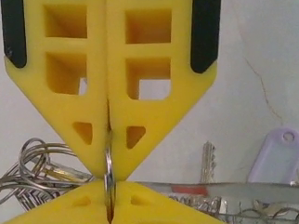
**What's the real length of the pale lilac tag at (278, 154), longest dimension?**
1.4 in

**What's the straight distance from the pale lilac tag at (278, 154) over to the keys at (208, 164)?**
1.7 in

